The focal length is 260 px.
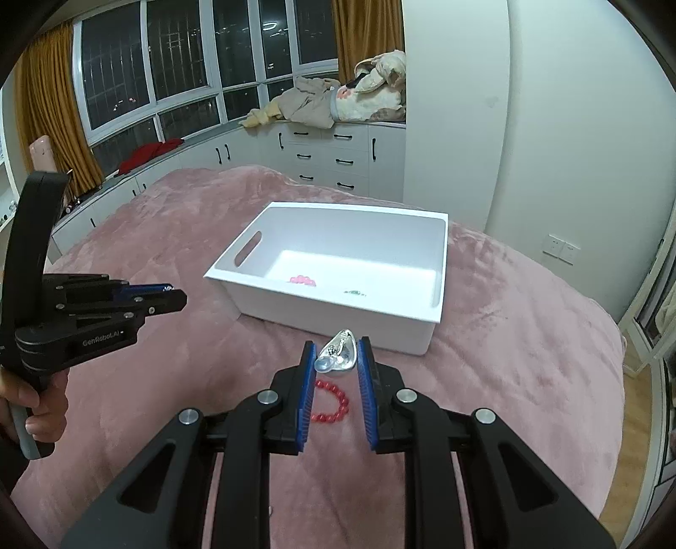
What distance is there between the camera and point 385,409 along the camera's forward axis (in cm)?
7.1

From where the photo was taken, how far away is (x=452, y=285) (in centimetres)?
36.6

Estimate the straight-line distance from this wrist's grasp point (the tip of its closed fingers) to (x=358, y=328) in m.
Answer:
0.16

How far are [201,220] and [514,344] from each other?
2.273 feet

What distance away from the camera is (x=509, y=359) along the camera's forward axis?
0.27m

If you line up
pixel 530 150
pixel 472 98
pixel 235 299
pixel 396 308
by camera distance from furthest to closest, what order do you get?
1. pixel 530 150
2. pixel 472 98
3. pixel 235 299
4. pixel 396 308

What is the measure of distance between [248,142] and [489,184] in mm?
1792

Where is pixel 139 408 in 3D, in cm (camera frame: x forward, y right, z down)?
(25.5, -28.4, 18.4)

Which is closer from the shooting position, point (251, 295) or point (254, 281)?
point (254, 281)

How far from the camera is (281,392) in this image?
0.256 feet

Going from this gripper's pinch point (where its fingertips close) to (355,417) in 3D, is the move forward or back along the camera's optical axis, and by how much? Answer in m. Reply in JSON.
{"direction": "forward", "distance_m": 0.126}

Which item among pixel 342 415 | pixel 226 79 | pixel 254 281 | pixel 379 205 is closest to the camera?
pixel 342 415

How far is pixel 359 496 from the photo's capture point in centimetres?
18.9

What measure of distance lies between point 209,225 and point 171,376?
15.45 inches

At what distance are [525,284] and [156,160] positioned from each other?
204.3 centimetres

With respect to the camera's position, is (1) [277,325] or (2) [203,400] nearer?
(2) [203,400]

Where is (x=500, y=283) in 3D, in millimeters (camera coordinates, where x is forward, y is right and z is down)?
(359, 261, 5)

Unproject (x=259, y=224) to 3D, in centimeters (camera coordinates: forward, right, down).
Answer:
(40.4, -12.8, -9.2)

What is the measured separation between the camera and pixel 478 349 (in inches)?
11.35

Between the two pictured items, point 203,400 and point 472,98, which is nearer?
point 203,400

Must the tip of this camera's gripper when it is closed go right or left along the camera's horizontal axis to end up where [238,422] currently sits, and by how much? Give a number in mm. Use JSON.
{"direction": "left", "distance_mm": 28}

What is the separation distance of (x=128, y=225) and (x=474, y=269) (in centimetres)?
101.8

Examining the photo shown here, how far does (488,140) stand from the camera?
69.5 centimetres

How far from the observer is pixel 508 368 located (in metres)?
0.26

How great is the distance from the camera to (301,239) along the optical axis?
0.45 meters

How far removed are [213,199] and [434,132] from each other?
789mm

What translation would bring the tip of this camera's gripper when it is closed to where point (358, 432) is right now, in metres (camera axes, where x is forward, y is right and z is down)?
(0.113, 0.021, 0.125)
